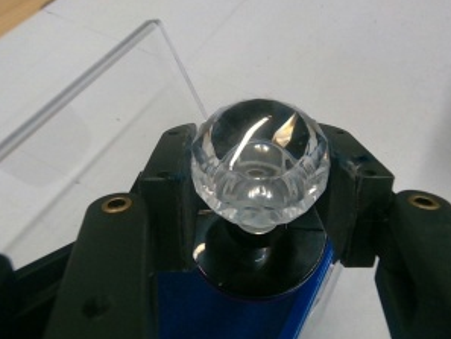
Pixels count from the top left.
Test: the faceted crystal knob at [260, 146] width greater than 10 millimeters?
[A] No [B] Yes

B

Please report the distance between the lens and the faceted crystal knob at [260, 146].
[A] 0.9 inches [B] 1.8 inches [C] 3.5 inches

C

